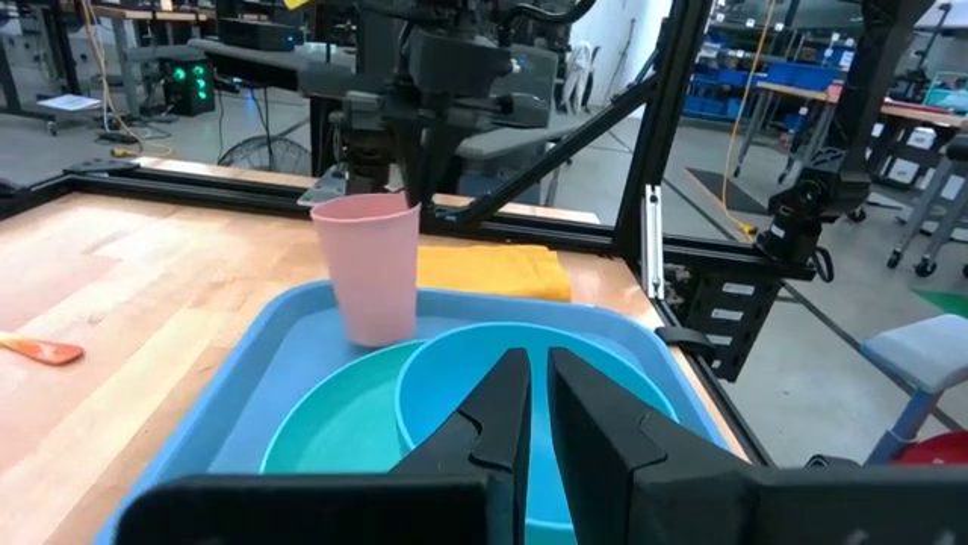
Operator: Any idea how wide the pink cup at pixel [368, 226] is?
(a) 19.2 centimetres
(b) 11.1 centimetres
(c) 6.4 centimetres
Robot: c
Operator: Longest visible extent of the pink cup at pixel [368, 226]?
(a) 12.4 centimetres
(b) 8.2 centimetres
Robot: a
Operator: I'd like to know which is nearer the camera: the blue bowl at pixel [451, 362] or the orange-handled fork at pixel [52, 353].
(a) the orange-handled fork
(b) the blue bowl
Robot: b
